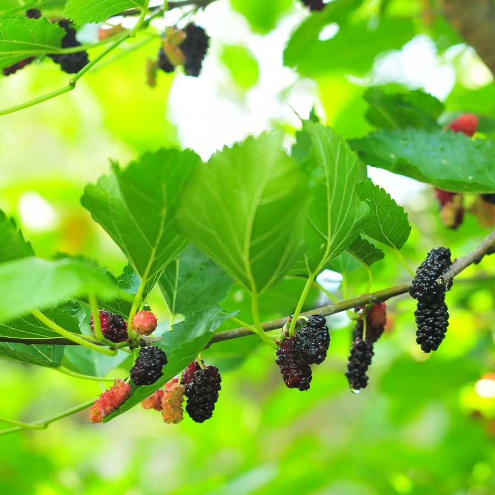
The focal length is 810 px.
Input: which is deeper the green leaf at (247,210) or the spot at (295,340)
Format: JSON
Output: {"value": "spot at (295,340)"}
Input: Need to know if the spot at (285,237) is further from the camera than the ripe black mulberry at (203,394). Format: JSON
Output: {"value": false}
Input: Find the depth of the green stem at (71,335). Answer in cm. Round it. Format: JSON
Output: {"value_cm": 31}
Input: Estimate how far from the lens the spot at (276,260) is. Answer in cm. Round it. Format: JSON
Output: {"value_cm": 30}
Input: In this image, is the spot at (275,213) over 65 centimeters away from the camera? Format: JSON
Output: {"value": false}
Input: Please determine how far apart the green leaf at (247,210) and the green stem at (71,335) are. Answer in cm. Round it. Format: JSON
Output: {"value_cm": 9}
